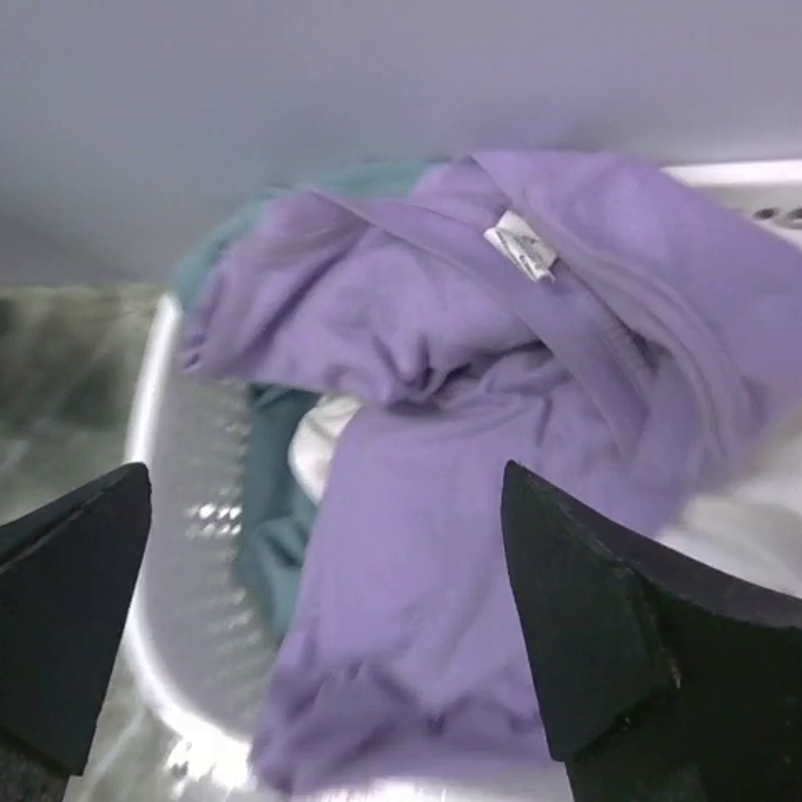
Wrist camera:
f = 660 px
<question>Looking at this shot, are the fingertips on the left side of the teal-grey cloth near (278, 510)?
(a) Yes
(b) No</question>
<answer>b</answer>
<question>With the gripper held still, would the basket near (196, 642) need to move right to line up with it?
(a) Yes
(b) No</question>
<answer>a</answer>
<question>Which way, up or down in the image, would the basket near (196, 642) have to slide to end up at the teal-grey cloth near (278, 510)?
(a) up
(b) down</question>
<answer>a</answer>
